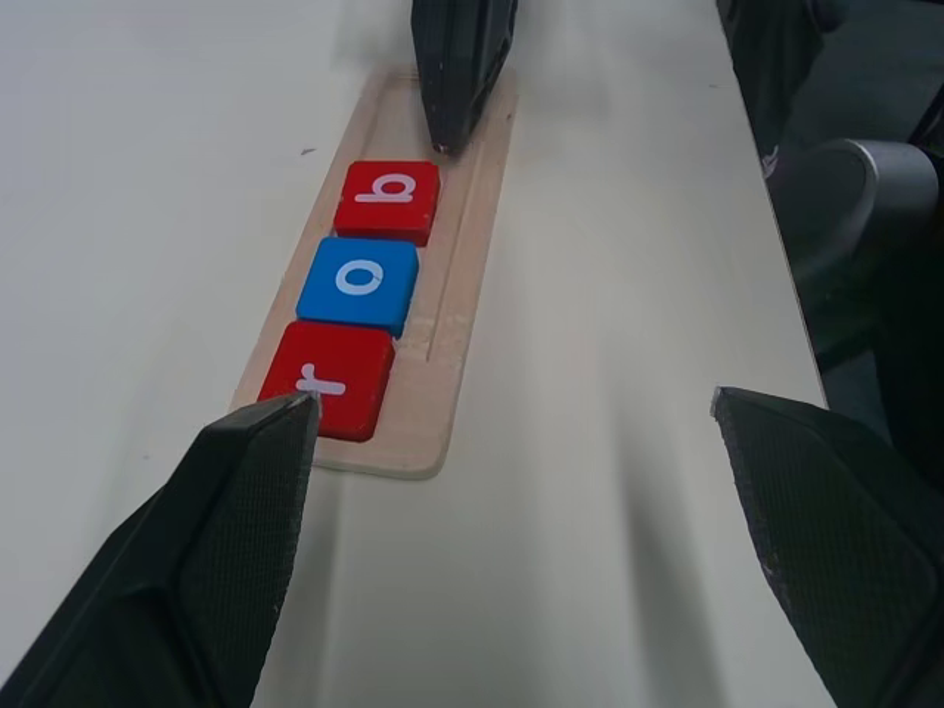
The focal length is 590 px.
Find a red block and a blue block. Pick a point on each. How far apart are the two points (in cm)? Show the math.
Red block: at (388, 198), depth: about 18.7 cm
Blue block: at (362, 279), depth: about 17.0 cm
Difference across the image: about 2.9 cm
Depth difference = 18.7 - 17.0 = 1.7 cm
Straight-line distance = sqrt(difference across the image^2 + depth difference^2) = sqrt(2.9^2 + 1.7^2) = 3.4 cm
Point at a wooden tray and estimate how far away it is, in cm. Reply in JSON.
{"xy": [407, 446], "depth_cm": 14.7}
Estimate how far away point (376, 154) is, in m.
0.209
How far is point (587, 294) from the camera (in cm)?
17.2
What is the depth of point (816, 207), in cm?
36.0
